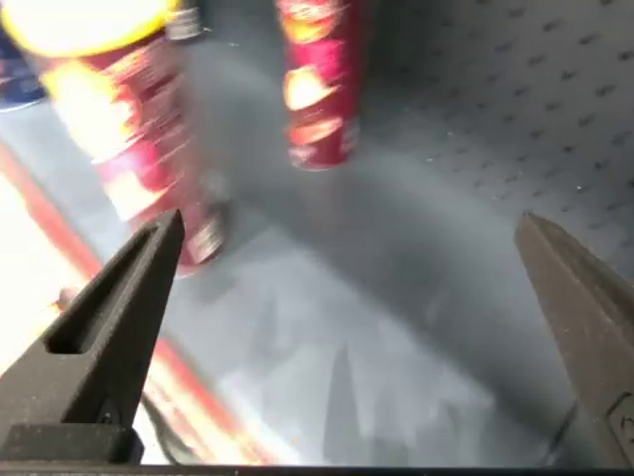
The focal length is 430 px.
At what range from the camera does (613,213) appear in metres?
0.356

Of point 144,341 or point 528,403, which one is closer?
point 144,341

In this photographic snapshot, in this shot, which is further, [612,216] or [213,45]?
[213,45]

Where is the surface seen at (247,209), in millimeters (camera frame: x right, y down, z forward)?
(-68, -28, 426)

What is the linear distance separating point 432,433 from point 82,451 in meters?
0.286

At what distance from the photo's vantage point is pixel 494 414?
308 mm

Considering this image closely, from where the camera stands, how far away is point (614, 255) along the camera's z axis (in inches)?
14.68

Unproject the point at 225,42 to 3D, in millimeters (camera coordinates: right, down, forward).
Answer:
(-123, -260, 575)

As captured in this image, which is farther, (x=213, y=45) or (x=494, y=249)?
(x=213, y=45)

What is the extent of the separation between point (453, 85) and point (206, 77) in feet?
1.083

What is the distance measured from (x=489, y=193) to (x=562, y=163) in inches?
3.09

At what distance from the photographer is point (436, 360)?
1.093 ft

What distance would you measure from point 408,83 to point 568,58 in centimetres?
14.9

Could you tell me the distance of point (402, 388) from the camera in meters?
0.319

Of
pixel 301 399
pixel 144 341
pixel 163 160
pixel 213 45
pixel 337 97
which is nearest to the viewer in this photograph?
pixel 144 341

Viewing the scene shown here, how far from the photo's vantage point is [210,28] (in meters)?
0.580

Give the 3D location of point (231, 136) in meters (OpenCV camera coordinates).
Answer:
(-0.097, -0.115, 0.494)

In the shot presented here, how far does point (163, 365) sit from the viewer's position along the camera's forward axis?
1.091 ft

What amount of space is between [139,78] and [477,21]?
272 mm

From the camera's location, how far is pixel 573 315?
0.095 meters

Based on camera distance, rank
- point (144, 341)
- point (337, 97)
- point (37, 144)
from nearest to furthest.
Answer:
point (144, 341) → point (337, 97) → point (37, 144)

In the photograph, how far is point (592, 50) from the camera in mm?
301
